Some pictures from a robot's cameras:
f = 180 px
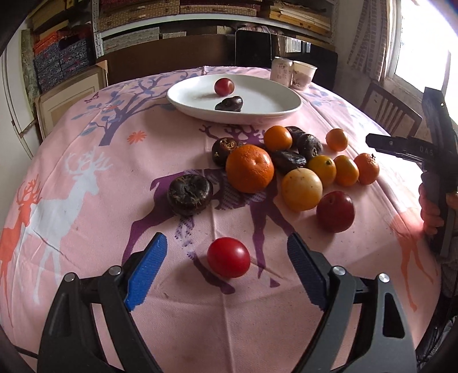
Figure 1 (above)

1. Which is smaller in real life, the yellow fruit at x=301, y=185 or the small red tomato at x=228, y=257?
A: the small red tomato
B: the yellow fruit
A: the small red tomato
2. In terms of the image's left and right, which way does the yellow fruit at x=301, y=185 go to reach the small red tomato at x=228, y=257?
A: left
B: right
A: left
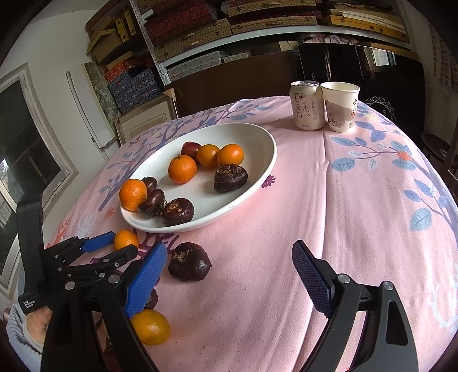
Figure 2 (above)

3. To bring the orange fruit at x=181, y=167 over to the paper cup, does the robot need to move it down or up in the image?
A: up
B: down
A: up
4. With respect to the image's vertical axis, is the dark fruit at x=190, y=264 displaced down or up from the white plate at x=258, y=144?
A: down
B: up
A: down
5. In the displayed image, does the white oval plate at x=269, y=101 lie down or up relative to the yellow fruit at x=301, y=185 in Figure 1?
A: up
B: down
A: up
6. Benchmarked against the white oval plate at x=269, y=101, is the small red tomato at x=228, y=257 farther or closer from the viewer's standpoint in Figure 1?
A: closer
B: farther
A: closer
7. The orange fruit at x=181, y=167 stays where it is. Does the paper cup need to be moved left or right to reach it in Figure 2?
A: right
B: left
B: left
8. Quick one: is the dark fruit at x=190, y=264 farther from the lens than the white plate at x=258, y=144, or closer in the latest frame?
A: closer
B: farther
A: closer
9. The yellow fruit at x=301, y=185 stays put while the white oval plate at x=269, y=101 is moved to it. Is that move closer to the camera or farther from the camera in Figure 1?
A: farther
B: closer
B: closer
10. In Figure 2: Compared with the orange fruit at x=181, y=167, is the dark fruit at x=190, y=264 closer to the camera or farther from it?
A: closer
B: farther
A: closer
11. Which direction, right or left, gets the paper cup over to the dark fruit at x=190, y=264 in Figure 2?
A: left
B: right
A: left
